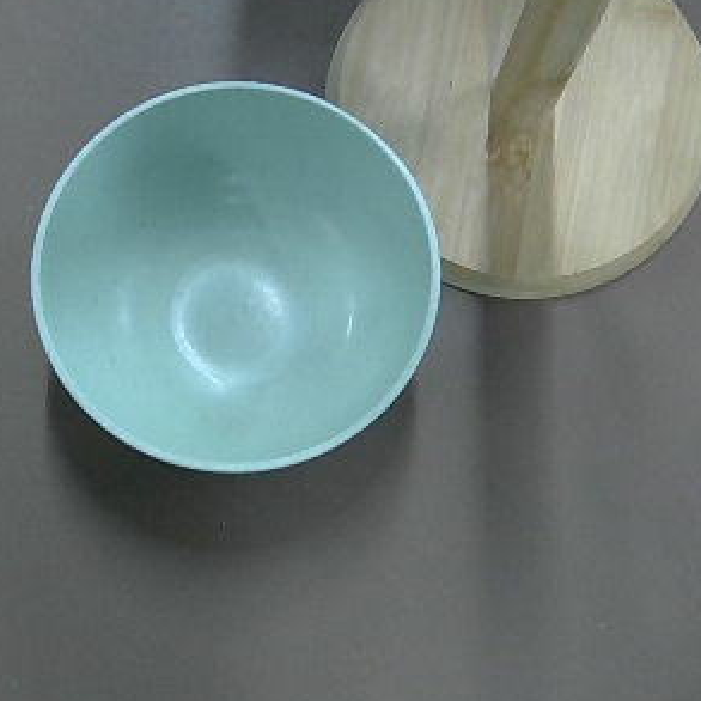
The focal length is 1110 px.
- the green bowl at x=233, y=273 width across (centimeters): 13.4
